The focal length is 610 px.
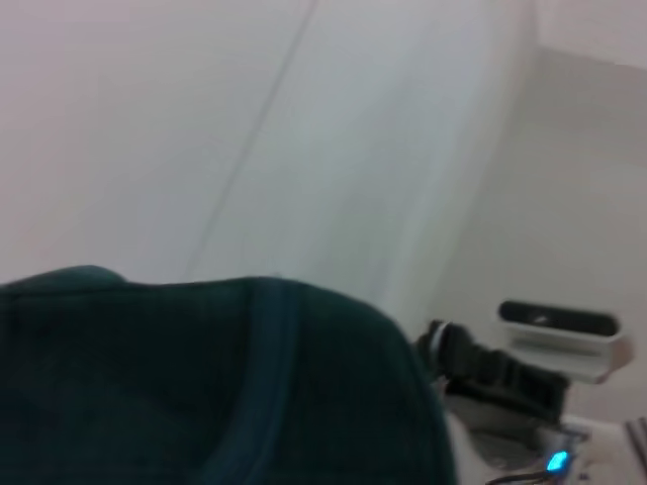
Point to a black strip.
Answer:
(557, 321)

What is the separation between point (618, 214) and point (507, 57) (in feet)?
1.577

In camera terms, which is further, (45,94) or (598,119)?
(598,119)

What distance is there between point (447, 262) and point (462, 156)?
32.2cm

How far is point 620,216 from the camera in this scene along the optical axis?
1533 mm

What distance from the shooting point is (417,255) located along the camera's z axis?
1384 mm

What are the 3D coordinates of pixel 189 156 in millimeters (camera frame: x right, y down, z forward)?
(-131, -92, 633)

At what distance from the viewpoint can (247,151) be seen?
71.2 cm

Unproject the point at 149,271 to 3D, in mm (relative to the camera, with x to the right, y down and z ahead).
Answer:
(-177, 27, 649)

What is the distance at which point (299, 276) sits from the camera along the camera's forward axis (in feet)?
3.097

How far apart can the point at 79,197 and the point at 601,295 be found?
1331mm

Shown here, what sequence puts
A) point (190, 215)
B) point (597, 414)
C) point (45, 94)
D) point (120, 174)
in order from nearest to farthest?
point (45, 94)
point (120, 174)
point (190, 215)
point (597, 414)

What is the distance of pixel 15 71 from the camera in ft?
1.453

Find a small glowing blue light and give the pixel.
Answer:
[555,461]

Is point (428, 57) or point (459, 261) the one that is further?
point (459, 261)

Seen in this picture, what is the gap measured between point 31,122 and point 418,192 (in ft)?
2.898

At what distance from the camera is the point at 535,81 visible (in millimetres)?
1654

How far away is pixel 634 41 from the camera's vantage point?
1.542 m

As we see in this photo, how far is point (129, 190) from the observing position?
58.3cm
